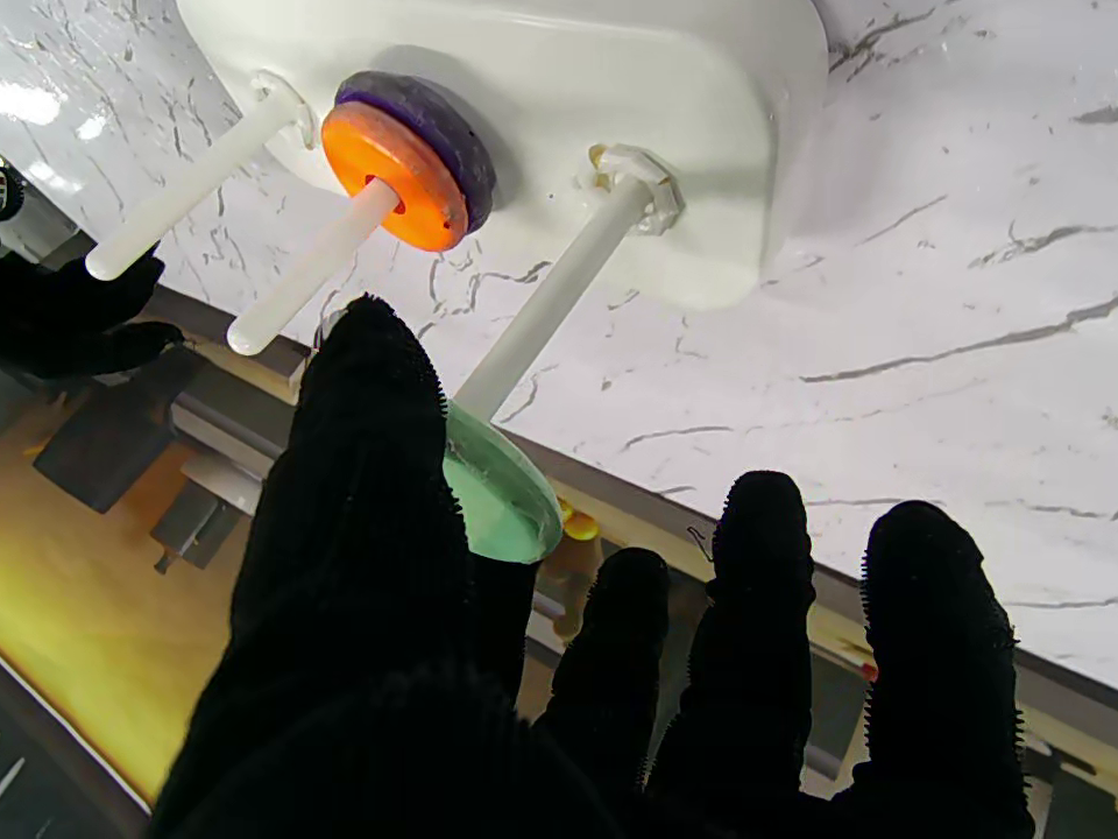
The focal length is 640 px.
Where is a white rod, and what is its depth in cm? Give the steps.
Position in the image: (274, 310)
Endpoints: (234, 350), (392, 188)
Size in pixels = sqrt((392 - 234)^2 + (350 - 188)^2) = 226 px
Real size ≈ 6.4 cm
Distance = focal length * real size / size in pixels = 640 * 6.4 / 226 = 18.1 cm
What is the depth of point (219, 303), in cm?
70.4
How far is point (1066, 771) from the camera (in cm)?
52.0
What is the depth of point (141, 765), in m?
0.721
